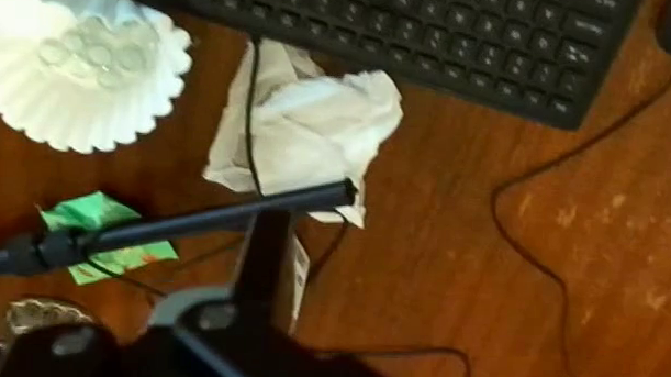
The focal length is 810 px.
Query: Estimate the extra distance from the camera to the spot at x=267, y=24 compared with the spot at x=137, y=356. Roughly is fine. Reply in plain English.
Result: From the viewpoint, the spot at x=267, y=24 is farther than the spot at x=137, y=356 by approximately 406 millimeters.
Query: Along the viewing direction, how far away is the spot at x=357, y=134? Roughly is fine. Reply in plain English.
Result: Looking through the camera, the spot at x=357, y=134 is about 564 millimeters away.
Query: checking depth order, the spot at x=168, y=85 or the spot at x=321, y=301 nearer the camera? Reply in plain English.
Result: Of the spot at x=168, y=85 and the spot at x=321, y=301, nearest the camera position is the spot at x=168, y=85.
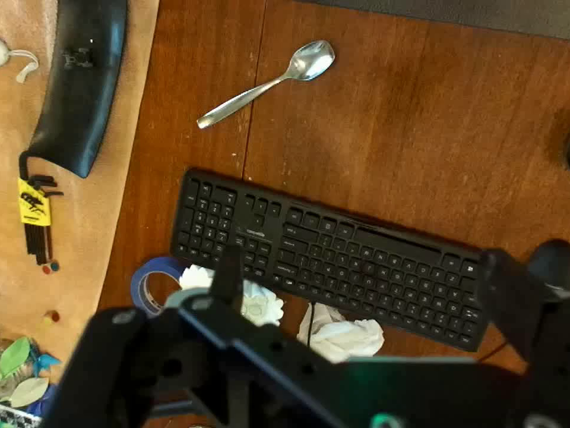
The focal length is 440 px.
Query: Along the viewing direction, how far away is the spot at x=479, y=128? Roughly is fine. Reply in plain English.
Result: Looking through the camera, the spot at x=479, y=128 is about 522 millimeters away.
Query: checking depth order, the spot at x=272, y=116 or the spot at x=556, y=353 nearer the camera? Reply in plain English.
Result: Of the spot at x=272, y=116 and the spot at x=556, y=353, nearest the camera position is the spot at x=556, y=353.
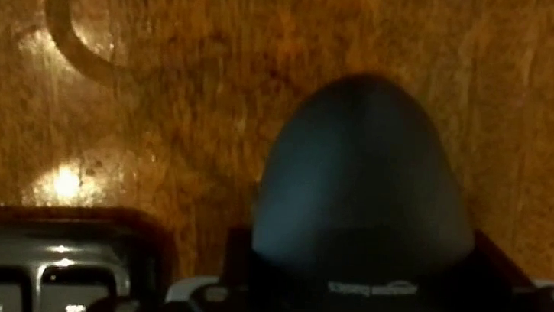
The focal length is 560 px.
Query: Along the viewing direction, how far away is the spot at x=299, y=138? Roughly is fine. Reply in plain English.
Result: Looking through the camera, the spot at x=299, y=138 is about 146 millimeters away.
